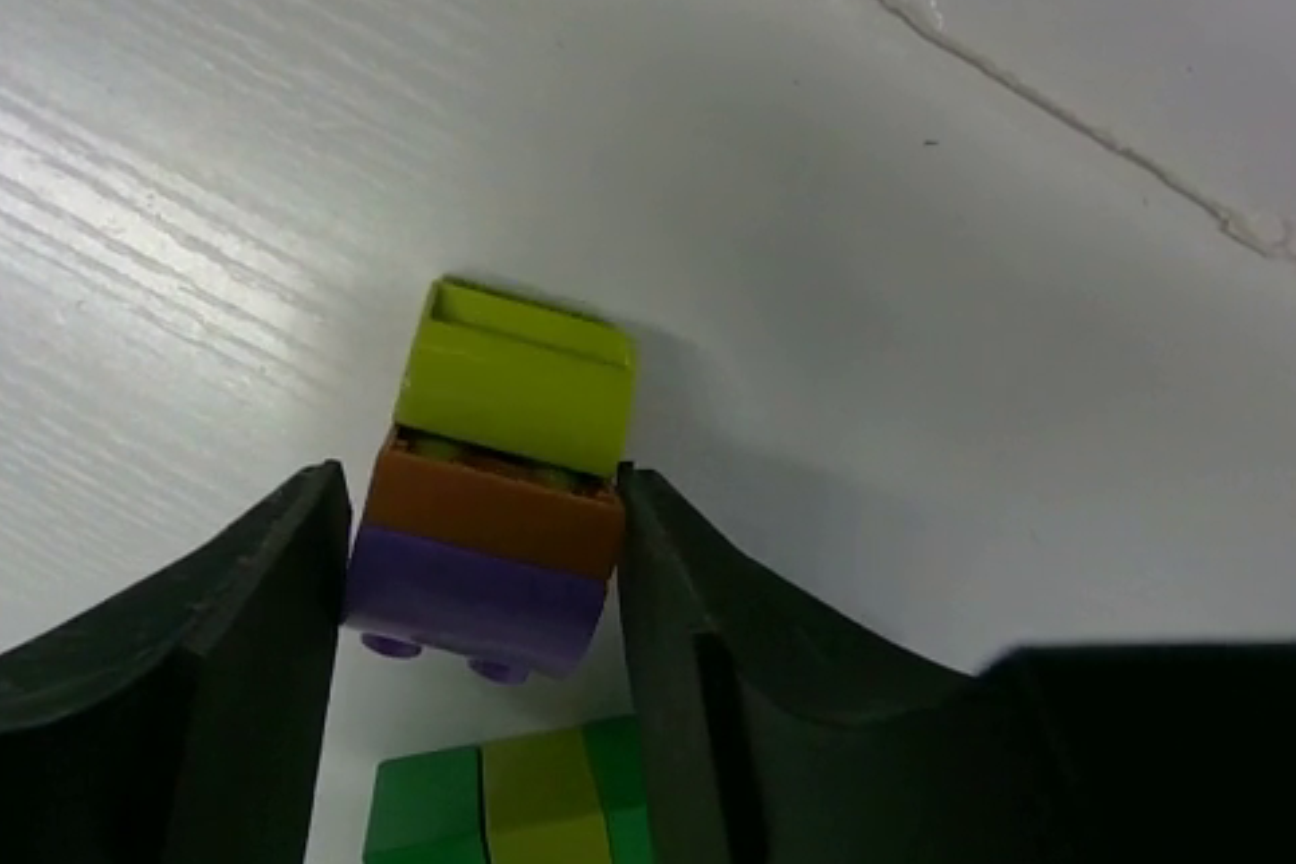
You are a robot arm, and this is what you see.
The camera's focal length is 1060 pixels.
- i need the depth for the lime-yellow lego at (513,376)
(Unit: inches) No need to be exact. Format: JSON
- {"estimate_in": 6}
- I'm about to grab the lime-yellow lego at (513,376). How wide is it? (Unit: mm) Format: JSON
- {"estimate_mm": 33}
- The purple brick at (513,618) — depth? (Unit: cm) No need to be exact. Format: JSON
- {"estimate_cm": 15}
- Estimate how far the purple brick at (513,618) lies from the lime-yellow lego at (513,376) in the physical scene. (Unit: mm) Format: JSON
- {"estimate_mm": 35}
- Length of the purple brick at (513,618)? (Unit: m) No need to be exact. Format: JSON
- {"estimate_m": 0.03}
